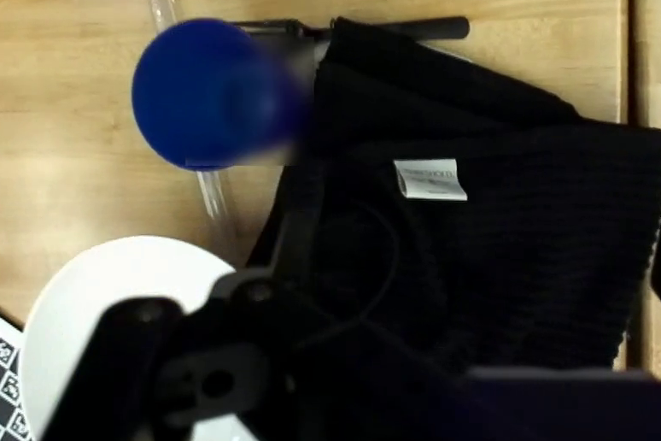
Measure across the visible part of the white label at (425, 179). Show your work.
Physical size ~ 3.6 cm
Endpoints: (399, 179), (458, 179)
Apparent size = 458 - 399 = 59 px
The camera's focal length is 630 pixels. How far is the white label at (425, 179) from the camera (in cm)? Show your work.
Depth = focal length * physical size / apparent size = 630 * 3.6 / 59 = 38.4 cm
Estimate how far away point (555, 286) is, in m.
0.369
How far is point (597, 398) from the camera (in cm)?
9.2
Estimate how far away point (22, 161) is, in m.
0.473
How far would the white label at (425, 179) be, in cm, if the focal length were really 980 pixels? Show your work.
Depth = focal length * physical size / apparent size = 980 * 3.6 / 59 = 59.8 cm
